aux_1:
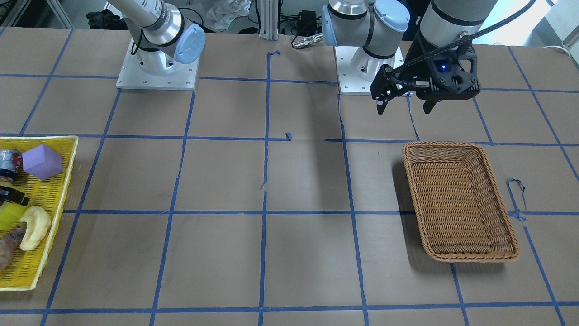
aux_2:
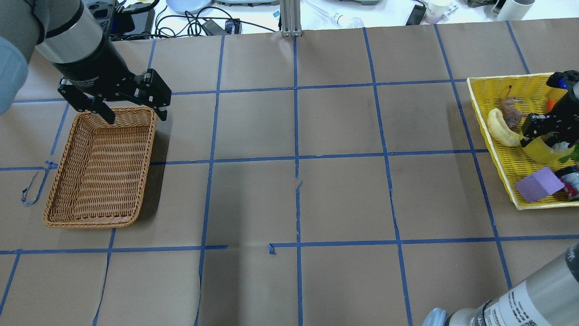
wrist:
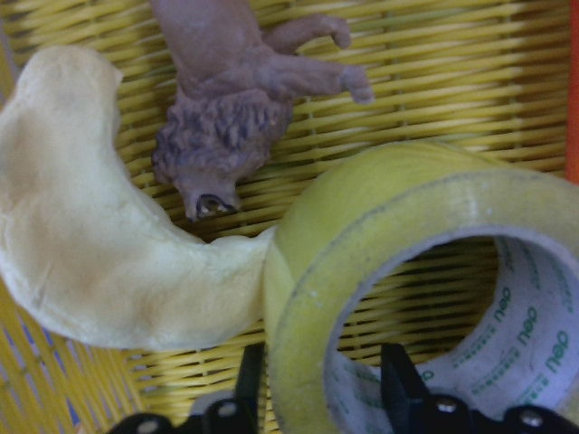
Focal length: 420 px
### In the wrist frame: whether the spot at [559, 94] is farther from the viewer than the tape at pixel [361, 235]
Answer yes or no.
yes

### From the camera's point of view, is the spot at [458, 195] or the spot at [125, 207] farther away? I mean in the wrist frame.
the spot at [125, 207]

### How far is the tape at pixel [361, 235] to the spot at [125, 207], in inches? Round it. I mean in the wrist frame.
3 inches

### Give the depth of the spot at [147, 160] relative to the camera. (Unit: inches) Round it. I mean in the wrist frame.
6 inches

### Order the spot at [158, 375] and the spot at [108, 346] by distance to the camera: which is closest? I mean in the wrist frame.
the spot at [108, 346]

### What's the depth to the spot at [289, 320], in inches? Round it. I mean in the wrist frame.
4 inches

